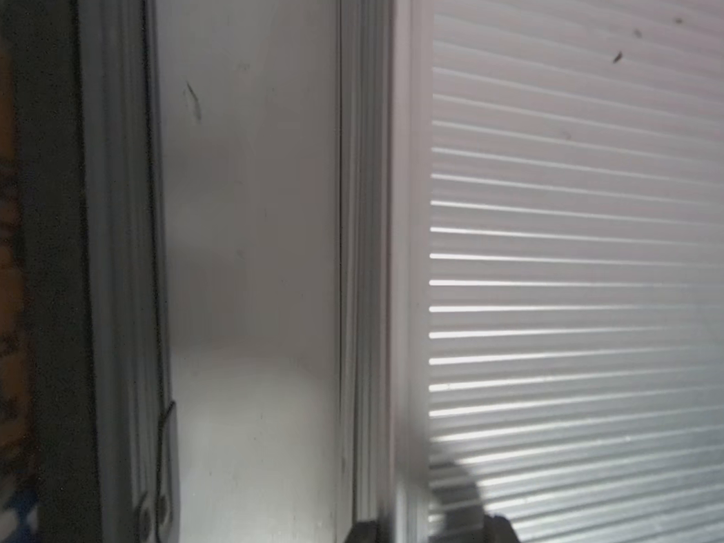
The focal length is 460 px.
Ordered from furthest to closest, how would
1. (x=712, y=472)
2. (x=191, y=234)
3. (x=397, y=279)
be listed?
(x=191, y=234) > (x=712, y=472) > (x=397, y=279)

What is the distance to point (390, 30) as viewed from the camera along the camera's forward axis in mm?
80

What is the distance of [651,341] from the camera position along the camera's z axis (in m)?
0.105

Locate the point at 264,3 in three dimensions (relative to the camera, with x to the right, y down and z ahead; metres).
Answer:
(-0.030, -0.079, 0.144)

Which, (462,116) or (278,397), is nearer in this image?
(462,116)

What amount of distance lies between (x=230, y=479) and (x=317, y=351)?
0.147 feet

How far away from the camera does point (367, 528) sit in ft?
0.282

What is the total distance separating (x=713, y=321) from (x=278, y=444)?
0.413 ft

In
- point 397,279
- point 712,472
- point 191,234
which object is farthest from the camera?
point 191,234

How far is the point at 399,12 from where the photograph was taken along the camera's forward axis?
0.079 meters

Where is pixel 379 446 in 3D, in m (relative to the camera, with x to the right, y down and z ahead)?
(0.004, 0.033, 0.094)

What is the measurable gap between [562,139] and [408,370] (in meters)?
0.055

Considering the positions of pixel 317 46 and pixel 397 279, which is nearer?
pixel 397 279

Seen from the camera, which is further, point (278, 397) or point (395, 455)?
point (278, 397)

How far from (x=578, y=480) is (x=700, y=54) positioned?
9.7 cm

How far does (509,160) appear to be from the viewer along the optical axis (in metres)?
0.091

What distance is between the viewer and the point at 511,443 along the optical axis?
10.0 cm

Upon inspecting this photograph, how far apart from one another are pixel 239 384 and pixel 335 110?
0.088 m

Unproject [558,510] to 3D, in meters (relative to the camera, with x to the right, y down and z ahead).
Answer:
(0.044, 0.050, 0.104)

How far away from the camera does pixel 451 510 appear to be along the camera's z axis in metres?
0.097

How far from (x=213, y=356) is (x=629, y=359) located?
4.47 inches

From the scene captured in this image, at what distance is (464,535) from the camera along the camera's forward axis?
0.098m

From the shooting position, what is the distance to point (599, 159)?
0.319 feet
